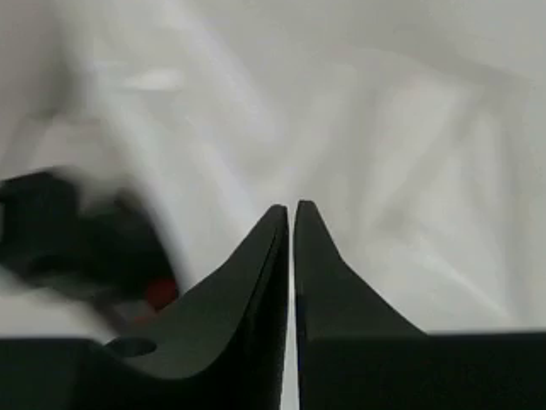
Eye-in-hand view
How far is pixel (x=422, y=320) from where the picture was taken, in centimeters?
42.3 centimeters.
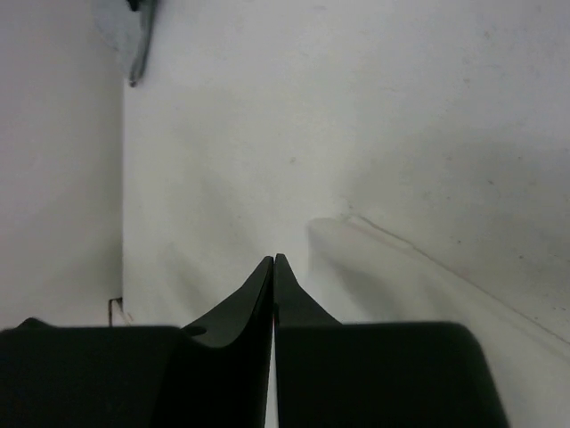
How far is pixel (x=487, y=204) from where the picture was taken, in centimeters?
13.5 centimeters.
